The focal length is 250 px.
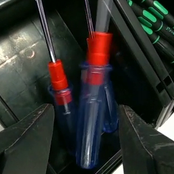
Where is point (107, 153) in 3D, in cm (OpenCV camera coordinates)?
(1.9, 6.3, 23.3)

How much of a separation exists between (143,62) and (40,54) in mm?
103

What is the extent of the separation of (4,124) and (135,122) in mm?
87

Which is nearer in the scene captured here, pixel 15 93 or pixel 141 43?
pixel 141 43

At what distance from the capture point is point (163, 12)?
0.271 metres

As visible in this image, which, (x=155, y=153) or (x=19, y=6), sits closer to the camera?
(x=155, y=153)

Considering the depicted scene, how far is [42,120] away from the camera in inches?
4.80

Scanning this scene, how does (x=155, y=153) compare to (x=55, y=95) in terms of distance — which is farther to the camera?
(x=55, y=95)

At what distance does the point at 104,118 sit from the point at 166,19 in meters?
0.133

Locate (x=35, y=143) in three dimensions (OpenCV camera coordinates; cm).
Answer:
(-2.3, 2.5, 11.0)

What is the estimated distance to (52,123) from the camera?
0.496ft

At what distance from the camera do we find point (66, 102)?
21.0 cm

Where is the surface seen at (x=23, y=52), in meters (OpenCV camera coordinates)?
(-0.061, -0.034, 0.237)

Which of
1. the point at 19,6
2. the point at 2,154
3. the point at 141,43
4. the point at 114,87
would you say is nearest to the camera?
the point at 2,154

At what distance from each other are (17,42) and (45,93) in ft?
0.185

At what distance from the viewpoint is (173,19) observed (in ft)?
0.902

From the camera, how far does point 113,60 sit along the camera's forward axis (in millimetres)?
227

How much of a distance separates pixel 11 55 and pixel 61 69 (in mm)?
64

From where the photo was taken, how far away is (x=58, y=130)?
24.6 centimetres

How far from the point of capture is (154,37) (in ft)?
0.919

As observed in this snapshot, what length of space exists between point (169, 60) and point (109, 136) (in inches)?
4.71

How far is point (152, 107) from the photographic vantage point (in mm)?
221

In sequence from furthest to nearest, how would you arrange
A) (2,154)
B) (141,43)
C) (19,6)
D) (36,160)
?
(141,43)
(19,6)
(36,160)
(2,154)
